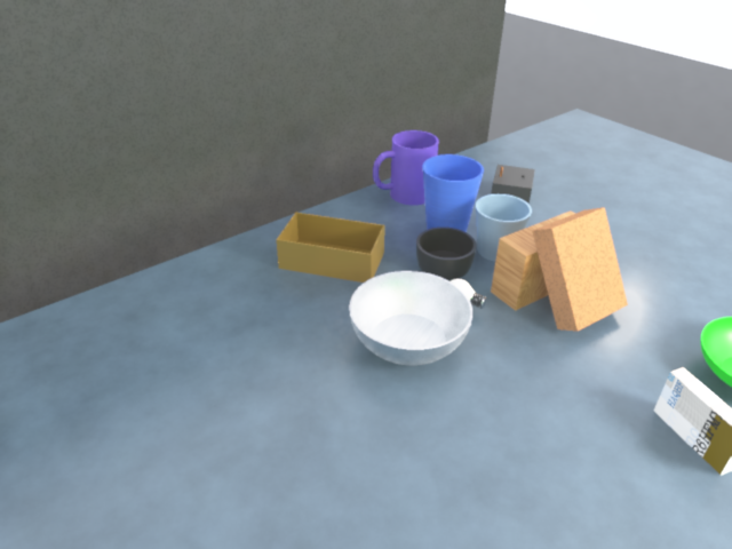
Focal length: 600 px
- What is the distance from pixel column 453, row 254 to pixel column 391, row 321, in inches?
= 7.2
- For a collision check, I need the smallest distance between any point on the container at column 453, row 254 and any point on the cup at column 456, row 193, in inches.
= 0.8
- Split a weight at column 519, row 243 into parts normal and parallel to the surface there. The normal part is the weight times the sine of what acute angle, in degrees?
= 89
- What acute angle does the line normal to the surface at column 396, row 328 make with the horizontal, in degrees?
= 90
